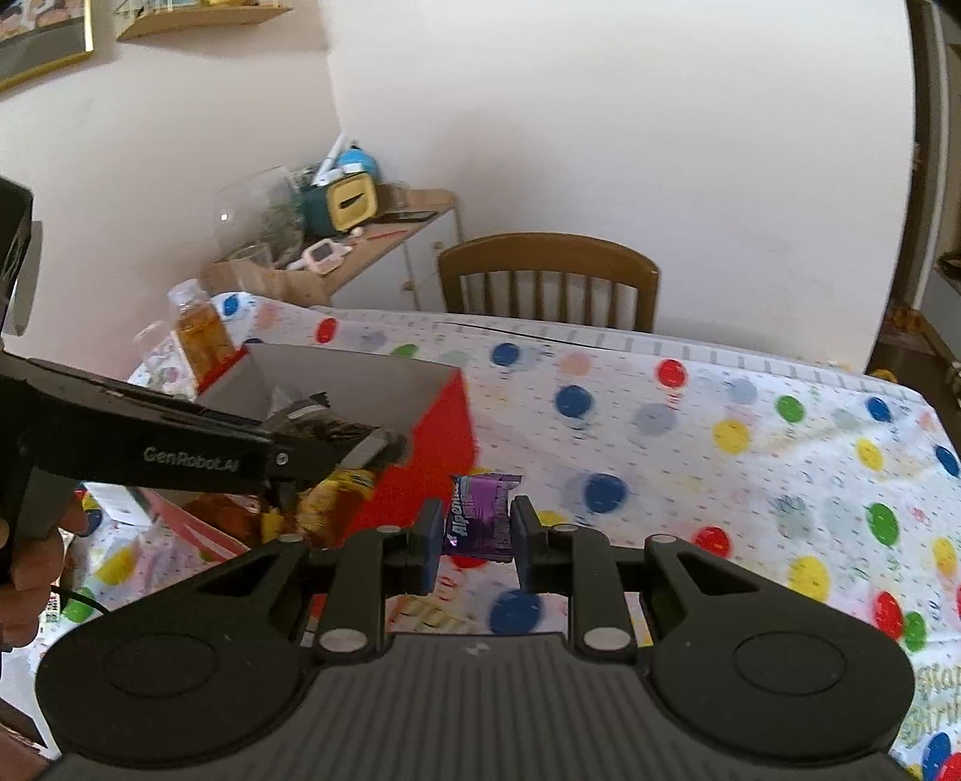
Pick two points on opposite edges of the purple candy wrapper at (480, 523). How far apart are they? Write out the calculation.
Physical size ≈ 2.7 cm
Endpoints: (476, 560), (486, 473)
Apparent size = √((486 - 476)² + (560 - 473)²) = 88 px
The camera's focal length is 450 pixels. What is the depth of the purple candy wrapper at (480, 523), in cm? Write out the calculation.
Depth = focal length × physical size / apparent size = 450 × 2.7 / 88 = 13.8 cm
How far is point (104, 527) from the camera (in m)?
0.387
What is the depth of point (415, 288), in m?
1.043
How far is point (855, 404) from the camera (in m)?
0.402
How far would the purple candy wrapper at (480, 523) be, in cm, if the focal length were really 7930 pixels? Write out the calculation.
Depth = focal length × physical size / apparent size = 7930 × 2.7 / 88 = 243.3 cm
